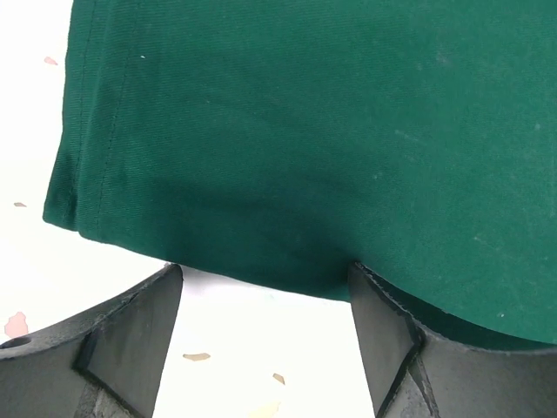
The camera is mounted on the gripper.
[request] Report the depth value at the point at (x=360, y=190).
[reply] 140 millimetres
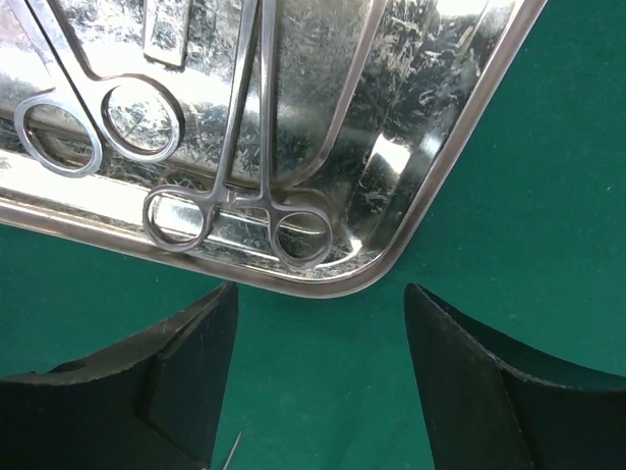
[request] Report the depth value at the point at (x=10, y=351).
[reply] 203 millimetres
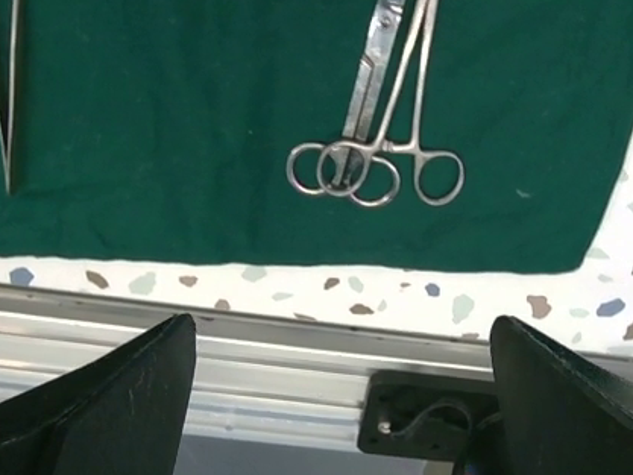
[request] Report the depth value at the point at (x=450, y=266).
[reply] 312 millimetres
